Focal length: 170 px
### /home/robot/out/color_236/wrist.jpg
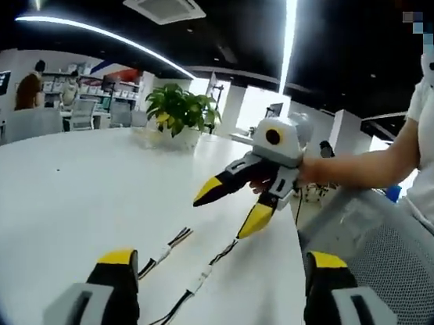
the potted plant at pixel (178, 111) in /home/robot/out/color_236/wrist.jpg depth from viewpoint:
0.71 m
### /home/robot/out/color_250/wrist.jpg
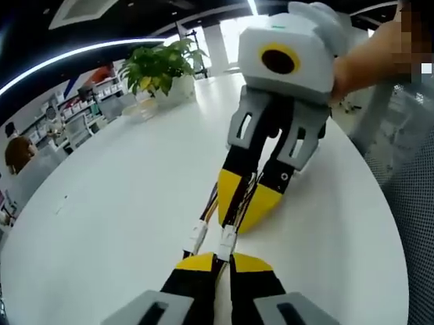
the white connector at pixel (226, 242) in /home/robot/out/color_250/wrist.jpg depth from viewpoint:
0.13 m
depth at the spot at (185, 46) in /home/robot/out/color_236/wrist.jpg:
3.71 m
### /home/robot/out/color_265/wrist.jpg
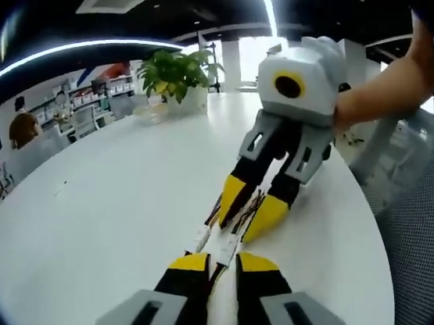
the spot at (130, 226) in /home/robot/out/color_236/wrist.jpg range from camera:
0.22 m
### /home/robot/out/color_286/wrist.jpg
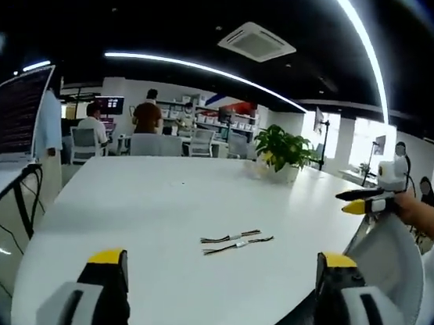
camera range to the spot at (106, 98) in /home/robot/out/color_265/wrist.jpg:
3.25 m
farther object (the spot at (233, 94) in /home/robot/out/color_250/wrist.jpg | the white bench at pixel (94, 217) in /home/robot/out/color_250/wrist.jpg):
the spot at (233, 94) in /home/robot/out/color_250/wrist.jpg
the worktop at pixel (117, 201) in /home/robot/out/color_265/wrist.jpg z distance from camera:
0.21 m
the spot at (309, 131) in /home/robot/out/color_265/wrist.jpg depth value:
0.14 m
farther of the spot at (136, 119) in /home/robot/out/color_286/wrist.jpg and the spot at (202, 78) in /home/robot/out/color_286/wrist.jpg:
the spot at (202, 78) in /home/robot/out/color_286/wrist.jpg
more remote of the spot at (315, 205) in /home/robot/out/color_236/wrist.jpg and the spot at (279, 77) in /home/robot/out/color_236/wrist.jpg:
the spot at (279, 77) in /home/robot/out/color_236/wrist.jpg
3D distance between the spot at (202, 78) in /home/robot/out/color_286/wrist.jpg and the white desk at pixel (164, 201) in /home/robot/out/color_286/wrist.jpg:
5.74 m
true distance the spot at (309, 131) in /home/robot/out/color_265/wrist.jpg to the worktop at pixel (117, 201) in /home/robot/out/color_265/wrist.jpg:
0.26 m
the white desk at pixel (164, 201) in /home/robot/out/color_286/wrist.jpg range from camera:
0.48 m
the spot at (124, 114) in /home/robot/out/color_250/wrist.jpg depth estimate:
0.65 m
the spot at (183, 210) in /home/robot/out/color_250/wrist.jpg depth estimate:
0.18 m
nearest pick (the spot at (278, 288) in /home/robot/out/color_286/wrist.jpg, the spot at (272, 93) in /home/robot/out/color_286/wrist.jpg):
the spot at (278, 288) in /home/robot/out/color_286/wrist.jpg
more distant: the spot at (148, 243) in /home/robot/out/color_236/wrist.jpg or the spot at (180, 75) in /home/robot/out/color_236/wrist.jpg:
the spot at (180, 75) in /home/robot/out/color_236/wrist.jpg
